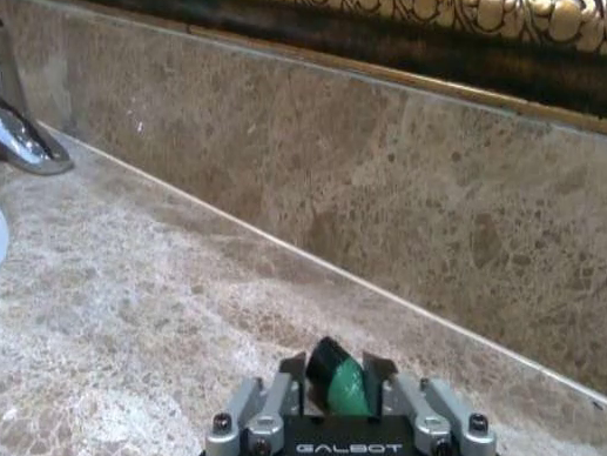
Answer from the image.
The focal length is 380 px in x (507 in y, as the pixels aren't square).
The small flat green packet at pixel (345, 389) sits 0.190 metres from the camera.
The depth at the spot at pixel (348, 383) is 0.191 metres.
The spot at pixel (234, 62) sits 0.350 metres from the camera.
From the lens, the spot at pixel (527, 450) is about 0.206 metres away.
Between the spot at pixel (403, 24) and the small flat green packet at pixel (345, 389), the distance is 0.182 metres.
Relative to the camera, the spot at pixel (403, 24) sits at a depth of 0.256 metres.
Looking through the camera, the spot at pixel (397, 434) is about 0.127 metres away.
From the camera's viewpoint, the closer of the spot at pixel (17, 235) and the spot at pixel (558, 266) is the spot at pixel (558, 266).
